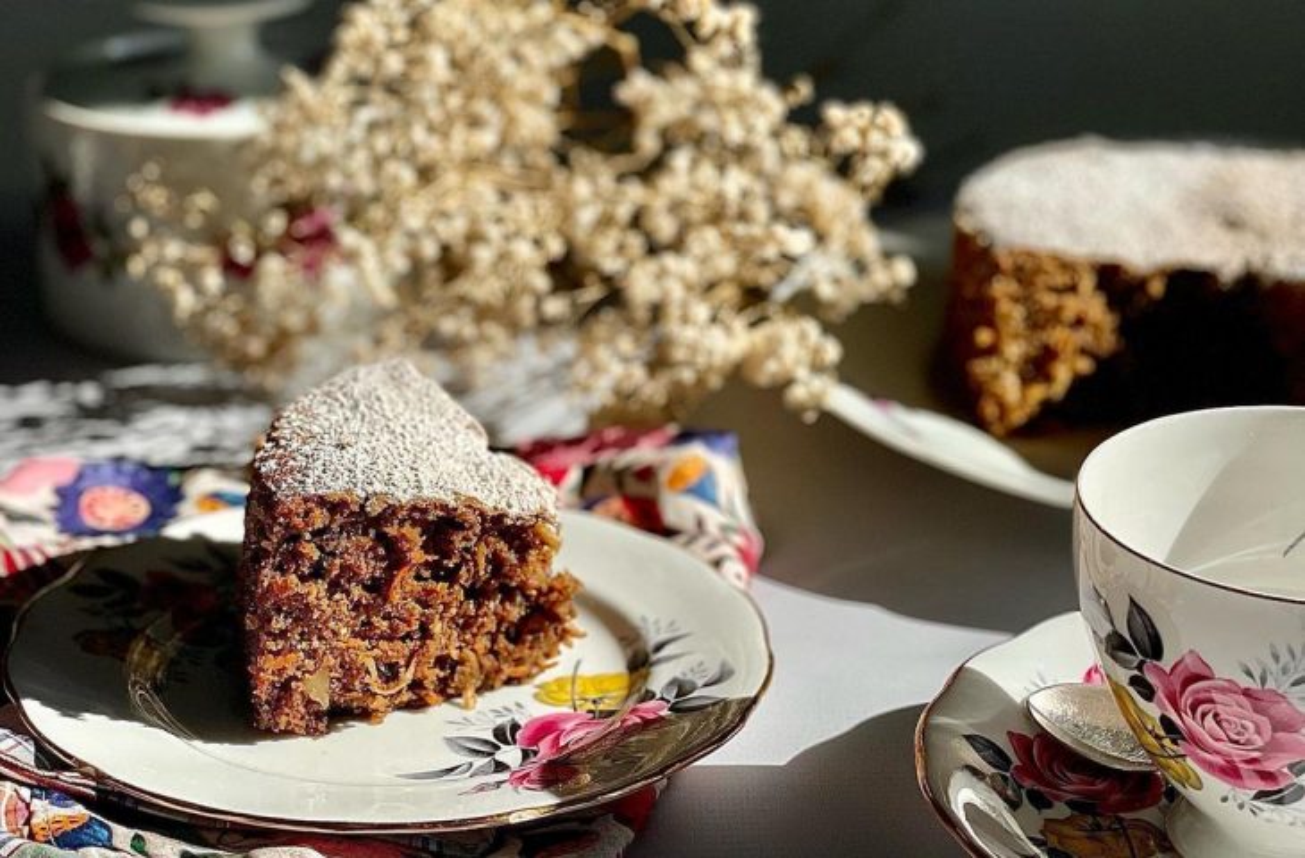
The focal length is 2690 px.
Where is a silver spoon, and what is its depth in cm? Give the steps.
Pixel: (1089, 724)
Endpoints: (1037, 690), (1153, 769)
Size in the image = sqrt((1153 - 1037)^2 + (769 - 690)^2) = 140 px
Physical size ≈ 3.0 cm
Depth = focal length * physical size / size in the image = 2690 * 3.0 / 140 = 57.6 cm
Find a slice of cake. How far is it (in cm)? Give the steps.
Pixel: (394, 555)
Endpoints: (383, 712), (404, 361)
Size in the image = sqrt((404 - 383)^2 + (712 - 361)^2) = 352 px
Physical size ≈ 7.8 cm
Depth = focal length * physical size / size in the image = 2690 * 7.8 / 352 = 59.6 cm
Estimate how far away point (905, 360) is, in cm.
79.6
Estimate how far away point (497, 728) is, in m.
0.59
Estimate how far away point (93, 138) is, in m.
0.79
